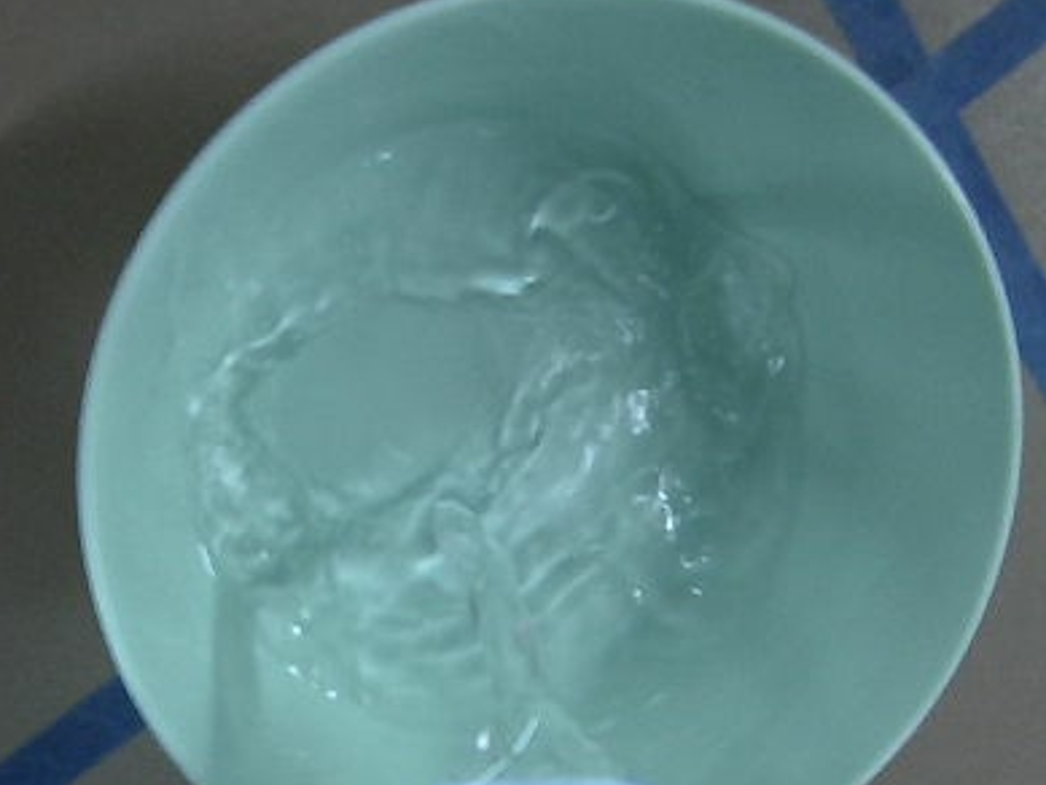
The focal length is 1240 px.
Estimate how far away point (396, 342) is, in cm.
18.3
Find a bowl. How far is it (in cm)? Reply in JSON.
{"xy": [547, 426], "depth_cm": 19.0}
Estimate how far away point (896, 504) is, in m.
0.17
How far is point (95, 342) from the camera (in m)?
0.18
